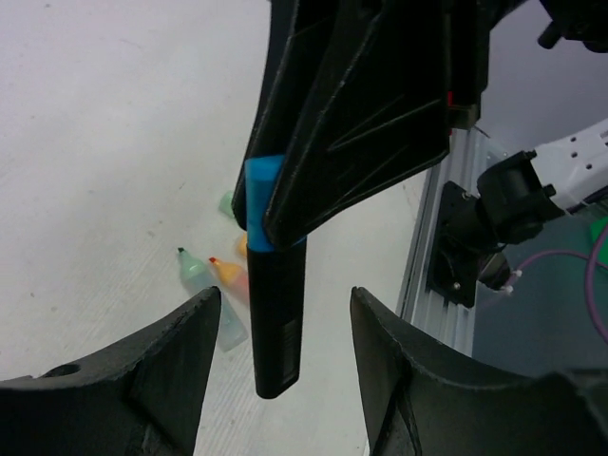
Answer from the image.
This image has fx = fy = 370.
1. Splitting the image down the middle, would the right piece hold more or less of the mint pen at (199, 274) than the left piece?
less
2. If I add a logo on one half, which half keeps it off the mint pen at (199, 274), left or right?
right
